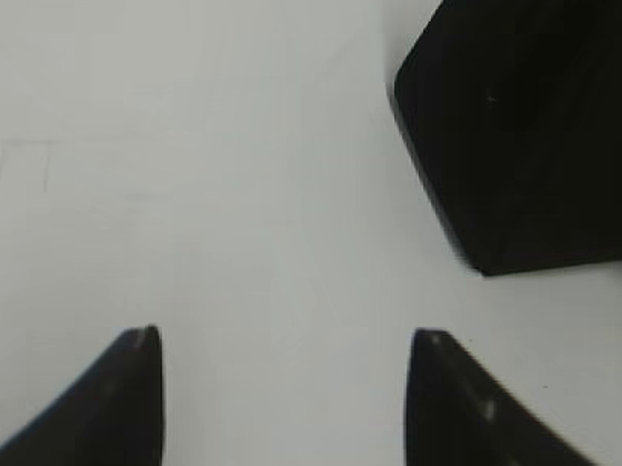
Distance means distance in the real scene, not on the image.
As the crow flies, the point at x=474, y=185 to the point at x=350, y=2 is 21.7 cm.
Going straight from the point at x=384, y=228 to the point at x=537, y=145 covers 10.6 cm.
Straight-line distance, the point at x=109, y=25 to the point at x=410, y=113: 22.3 cm.
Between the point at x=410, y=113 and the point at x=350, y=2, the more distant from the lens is the point at x=350, y=2.
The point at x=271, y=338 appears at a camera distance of 39.9 cm.
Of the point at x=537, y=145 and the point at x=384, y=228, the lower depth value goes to the point at x=537, y=145.
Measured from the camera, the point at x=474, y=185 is 43.7 cm away.
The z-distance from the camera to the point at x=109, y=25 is 52.3 cm.
